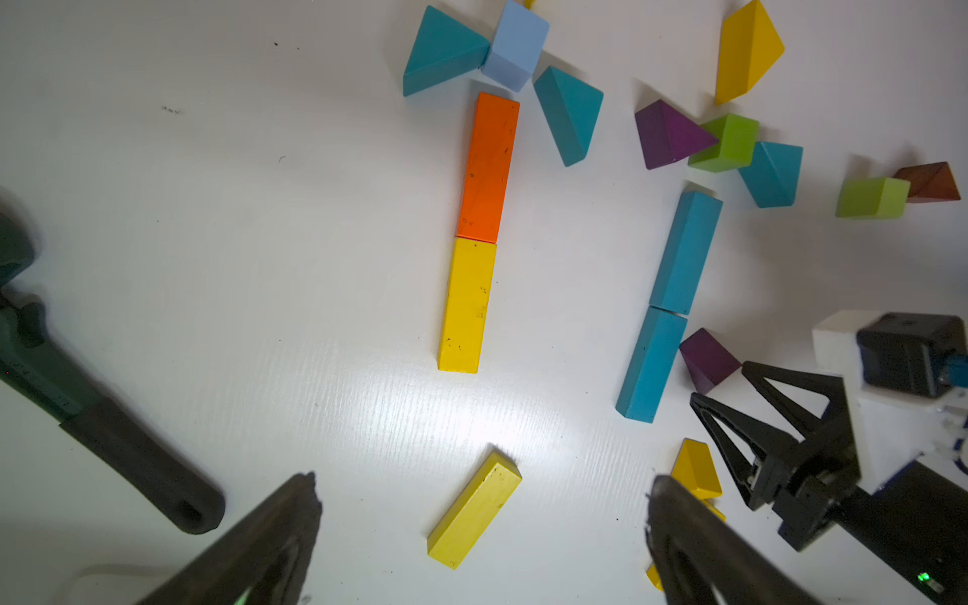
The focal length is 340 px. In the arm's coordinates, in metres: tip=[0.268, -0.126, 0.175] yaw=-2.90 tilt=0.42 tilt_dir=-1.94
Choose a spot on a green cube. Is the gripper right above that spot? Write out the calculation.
Green cube: pixel (872, 198)
Where the gripper would land: (430, 344)
Offset right in the picture: about 0.377 m
Offset up in the picture: about 0.106 m
Picture right, in the arm's axes = (cos(yaw), sin(yaw)) = (cos(-2.90), sin(-2.90)) = (-0.971, -0.239)
Picture up, in the arm's axes = (-sin(yaw), cos(yaw)) = (0.239, -0.971)
Move = offset right * picture right + offset up * picture up = 0.377 * (-0.971, -0.239) + 0.106 * (0.239, -0.971) = (-0.341, -0.193) m
Goal = tip + move = (0.268, -0.126) + (-0.341, -0.193) = (-0.073, -0.319) m
Length of the move = sqrt((-0.341)^2 + (-0.193)^2) = 0.392 m
Lined up (within 0.02 m)? 0.392 >= 0.02, so no
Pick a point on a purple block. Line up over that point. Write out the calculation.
Purple block: pixel (673, 137)
Where the gripper would land: (430, 344)
Offset right in the picture: about 0.170 m
Offset up in the picture: about 0.138 m
Picture right, in the arm's axes = (cos(yaw), sin(yaw)) = (cos(-2.90), sin(-2.90)) = (-0.971, -0.239)
Picture up, in the arm's axes = (-sin(yaw), cos(yaw)) = (0.239, -0.971)
Move = offset right * picture right + offset up * picture up = 0.170 * (-0.971, -0.239) + 0.138 * (0.239, -0.971) = (-0.132, -0.175) m
Goal = tip + move = (0.268, -0.126) + (-0.132, -0.175) = (0.136, -0.301) m
Length of the move = sqrt((-0.132)^2 + (-0.175)^2) = 0.219 m
Lined up before moving (within 0.02 m)? 0.219 >= 0.02, so no
